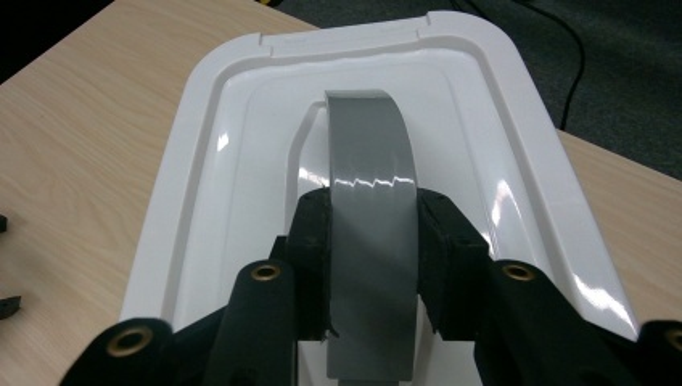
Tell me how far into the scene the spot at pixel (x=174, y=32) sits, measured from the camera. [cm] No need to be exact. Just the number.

47

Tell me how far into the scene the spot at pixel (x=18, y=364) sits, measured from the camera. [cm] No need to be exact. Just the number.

30

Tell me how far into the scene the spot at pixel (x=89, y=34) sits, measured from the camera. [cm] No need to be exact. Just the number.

48

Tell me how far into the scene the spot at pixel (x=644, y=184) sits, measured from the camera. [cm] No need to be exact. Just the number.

35

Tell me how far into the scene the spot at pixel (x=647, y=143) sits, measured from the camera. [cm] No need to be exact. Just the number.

106

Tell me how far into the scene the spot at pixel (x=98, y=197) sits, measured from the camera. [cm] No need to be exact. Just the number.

37

